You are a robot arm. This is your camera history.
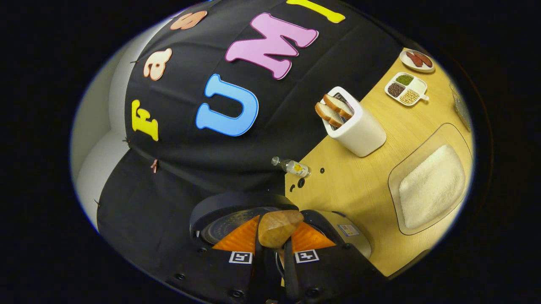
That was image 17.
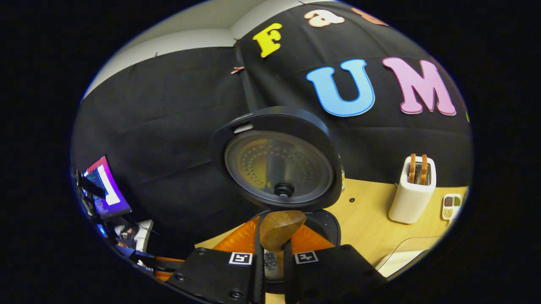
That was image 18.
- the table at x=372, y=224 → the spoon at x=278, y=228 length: 0.42 m.
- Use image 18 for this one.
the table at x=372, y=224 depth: 0.29 m.
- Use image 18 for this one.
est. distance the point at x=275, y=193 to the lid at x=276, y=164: 0.08 m.
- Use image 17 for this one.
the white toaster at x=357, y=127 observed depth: 0.28 m.
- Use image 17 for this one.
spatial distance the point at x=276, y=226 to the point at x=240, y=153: 0.68 m.
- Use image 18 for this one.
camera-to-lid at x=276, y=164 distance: 0.22 m.
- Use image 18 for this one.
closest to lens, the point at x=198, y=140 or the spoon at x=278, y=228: The spoon at x=278, y=228.
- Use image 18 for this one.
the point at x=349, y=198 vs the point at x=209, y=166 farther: The point at x=209, y=166.
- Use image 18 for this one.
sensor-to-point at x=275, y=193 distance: 0.26 m.
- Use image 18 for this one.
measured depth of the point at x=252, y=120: 0.16 m.
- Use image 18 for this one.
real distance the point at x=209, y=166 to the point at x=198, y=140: 0.22 m.
